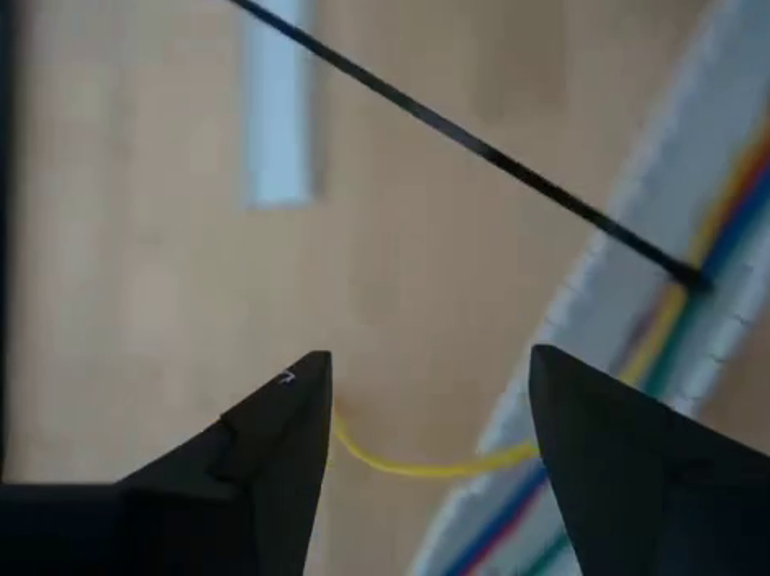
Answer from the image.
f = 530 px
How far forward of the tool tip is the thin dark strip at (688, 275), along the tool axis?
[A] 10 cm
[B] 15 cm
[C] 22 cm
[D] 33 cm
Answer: [A]
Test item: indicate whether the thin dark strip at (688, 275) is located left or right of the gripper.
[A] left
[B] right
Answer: [B]
